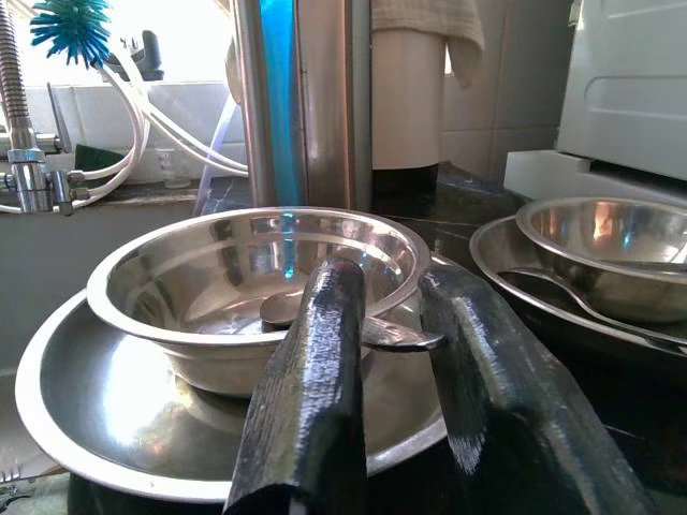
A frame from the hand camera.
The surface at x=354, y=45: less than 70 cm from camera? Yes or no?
Yes.
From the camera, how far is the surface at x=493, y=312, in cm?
7.3
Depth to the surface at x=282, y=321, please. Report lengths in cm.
21.1
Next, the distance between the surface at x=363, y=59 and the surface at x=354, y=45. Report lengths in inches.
0.5
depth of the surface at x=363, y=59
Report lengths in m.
0.330
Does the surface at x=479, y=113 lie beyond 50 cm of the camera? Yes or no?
Yes.
